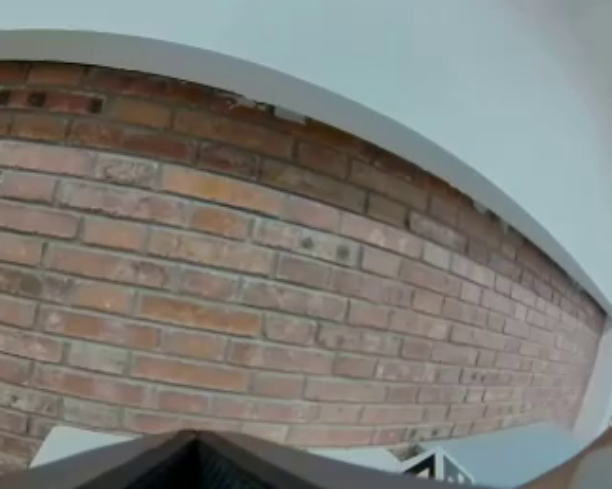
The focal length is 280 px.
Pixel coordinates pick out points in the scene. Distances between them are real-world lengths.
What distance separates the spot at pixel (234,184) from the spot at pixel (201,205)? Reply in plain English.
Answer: The actual distance between the spot at pixel (234,184) and the spot at pixel (201,205) is close to 0.072 m.
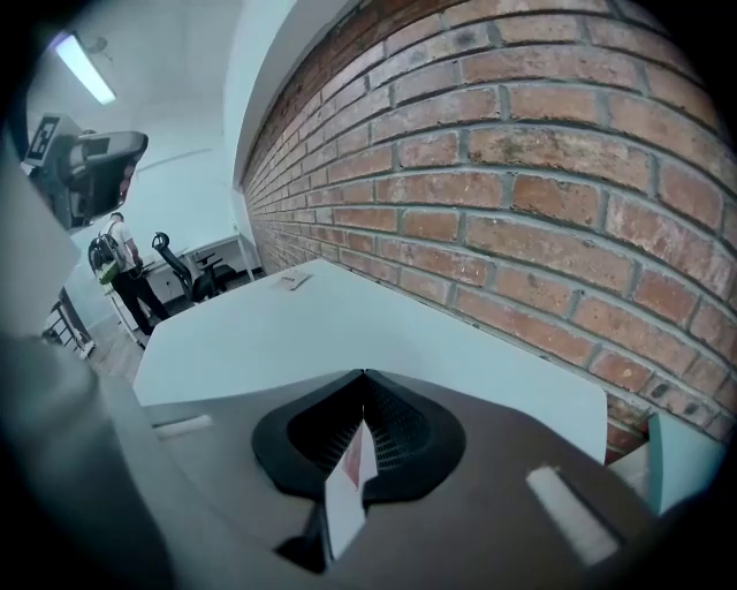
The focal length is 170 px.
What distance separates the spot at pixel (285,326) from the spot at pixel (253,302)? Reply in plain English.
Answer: The actual distance between the spot at pixel (285,326) and the spot at pixel (253,302) is close to 0.153 m.
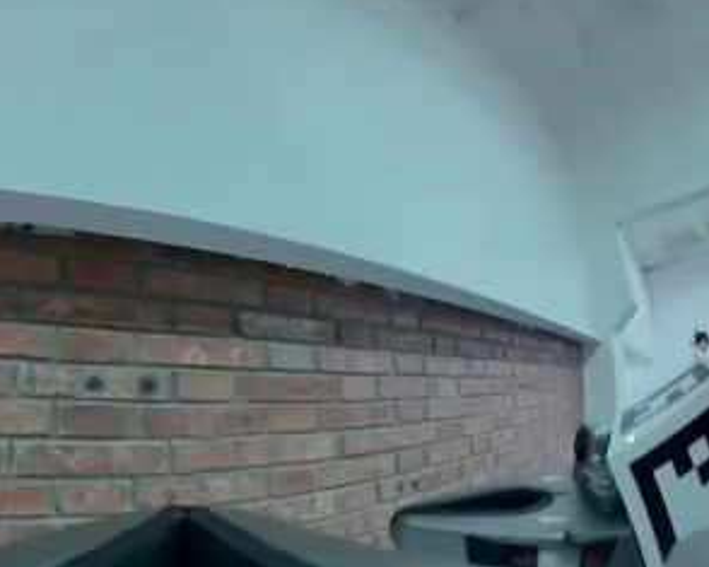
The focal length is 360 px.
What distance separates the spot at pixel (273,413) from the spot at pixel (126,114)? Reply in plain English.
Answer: The actual distance between the spot at pixel (273,413) and the spot at pixel (126,114) is close to 0.552 m.
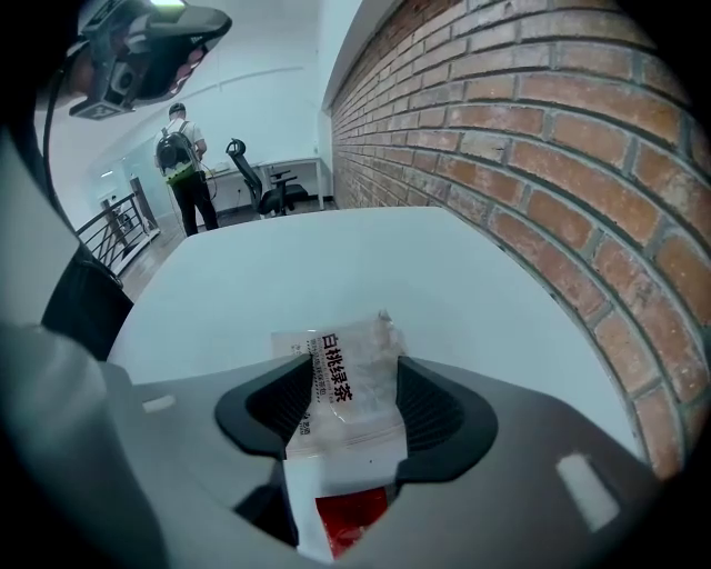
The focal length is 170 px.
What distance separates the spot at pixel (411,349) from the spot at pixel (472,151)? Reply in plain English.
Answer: The actual distance between the spot at pixel (411,349) and the spot at pixel (472,151) is close to 0.375 m.
